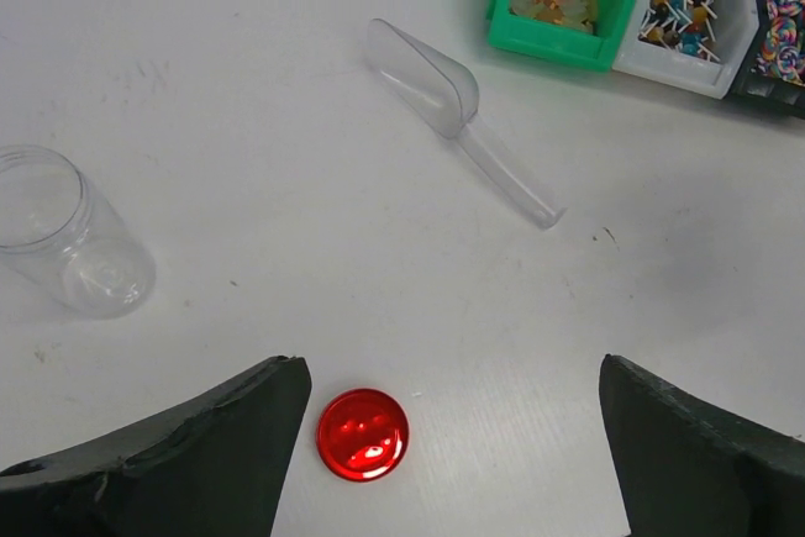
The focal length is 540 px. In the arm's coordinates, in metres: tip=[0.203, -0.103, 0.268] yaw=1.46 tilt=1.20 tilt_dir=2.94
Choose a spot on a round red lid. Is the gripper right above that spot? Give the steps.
Round red lid: pixel (361, 432)
Spot straight below the gripper: (372, 432)
Gap right in the image ≈ -0.008 m
Gap up in the image ≈ 0.000 m
Image right, in the arm's axes = (cos(yaw), sin(yaw)) = (cos(1.46), sin(1.46)) = (0.111, 0.994)
Image up, in the arm's axes = (-sin(yaw), cos(yaw)) = (-0.994, 0.111)
Move = gap right × image right + gap up × image up = -0.008 × (0.111, 0.994) + 0.000 × (-0.994, 0.111) = (-0.001, -0.008) m
Goal = tip + move = (0.203, -0.103) + (-0.001, -0.008) = (0.202, -0.111) m
Length of the move = √((-0.001)² + (-0.008)²) = 0.008 m
Lined up (within 0.02 m)? 0.008 < 0.02, so yes
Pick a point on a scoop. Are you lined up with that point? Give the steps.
Scoop: pixel (433, 83)
Spot straight below the gripper: (372, 432)
Gap right in the image ≈ 0.040 m
Gap up in the image ≈ 0.311 m
Image right, in the arm's axes = (cos(yaw), sin(yaw)) = (cos(1.46), sin(1.46)) = (0.111, 0.994)
Image up, in the arm's axes = (-sin(yaw), cos(yaw)) = (-0.994, 0.111)
Move = gap right × image right + gap up × image up = 0.040 × (0.111, 0.994) + 0.311 × (-0.994, 0.111) = (-0.305, 0.074) m
Goal = tip + move = (0.203, -0.103) + (-0.305, 0.074) = (-0.102, -0.029) m
Length of the move = √((-0.305)² + 0.074²) = 0.314 m
Lined up (within 0.02 m)? 0.314 ≥ 0.02, so no
